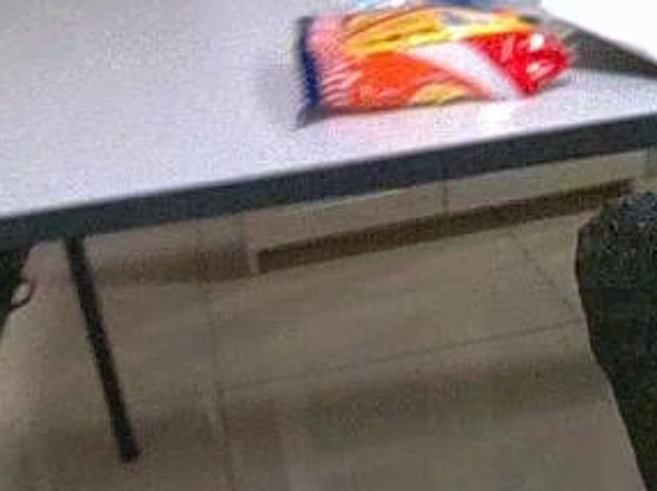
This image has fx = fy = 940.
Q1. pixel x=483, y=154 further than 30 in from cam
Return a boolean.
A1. false

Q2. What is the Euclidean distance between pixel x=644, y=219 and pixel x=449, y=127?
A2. 12.9 in

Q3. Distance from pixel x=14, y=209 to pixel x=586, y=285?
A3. 13.3 in

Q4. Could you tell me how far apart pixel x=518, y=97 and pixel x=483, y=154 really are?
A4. 1.8 in

